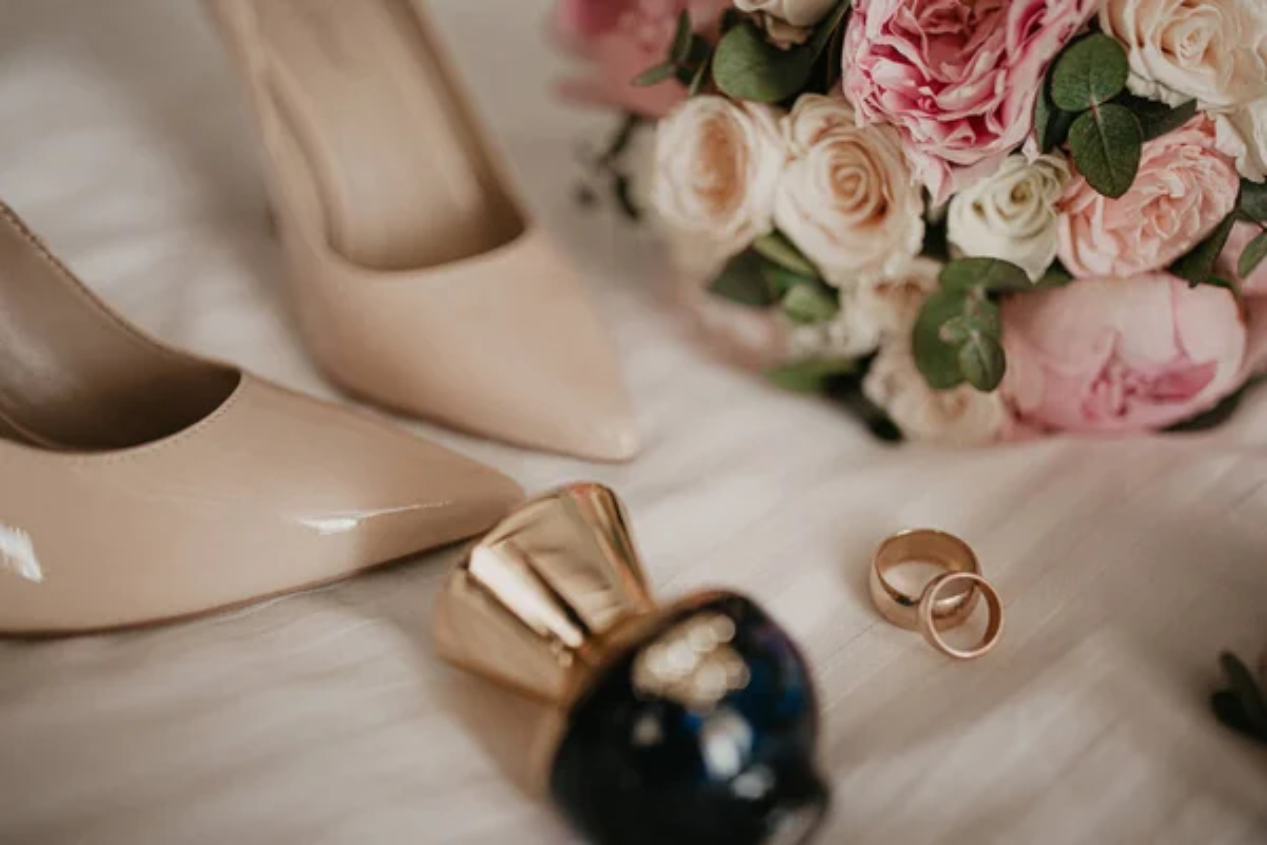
I need to know if the white rose seen at x=847, y=195 is closer than 100 centimeters to the camera.
Options: No | Yes

Yes

Depth to the pink rose seen at x=1122, y=353, please.
Options: 550.6 centimeters | 55.9 centimeters | 256.8 centimeters | 119.8 centimeters

55.9 centimeters

Work out how much farther pixel x=123, y=284 lies from the camera than the green leaf seen at x=1107, y=148 does.
Options: 28.0 centimeters | 8.3 centimeters | 51.6 centimeters | 15.2 centimeters

15.2 centimeters

